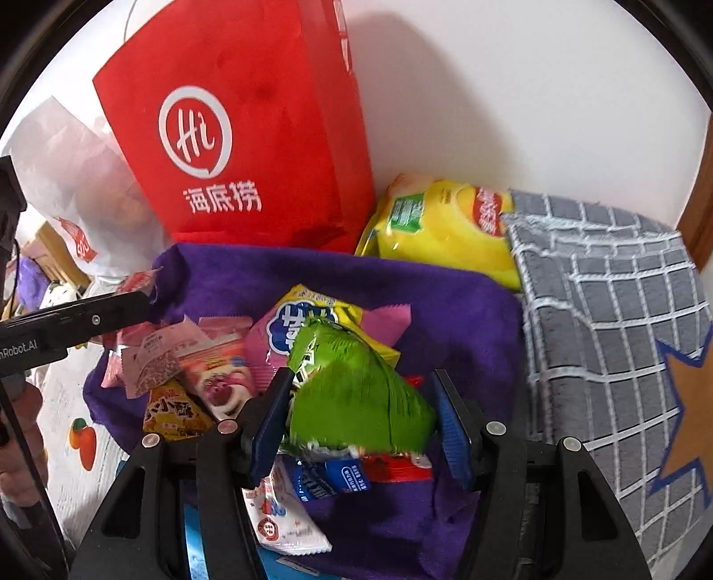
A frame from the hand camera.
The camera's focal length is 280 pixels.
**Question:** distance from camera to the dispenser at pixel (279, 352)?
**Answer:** No dispenser in view

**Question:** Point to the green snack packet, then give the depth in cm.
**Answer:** (357, 388), 9.1cm

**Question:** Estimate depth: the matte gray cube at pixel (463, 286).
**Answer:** Not in the image

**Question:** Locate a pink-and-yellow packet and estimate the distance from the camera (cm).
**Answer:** (308, 321), 12.7cm

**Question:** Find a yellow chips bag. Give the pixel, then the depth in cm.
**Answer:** (445, 227), 21.2cm

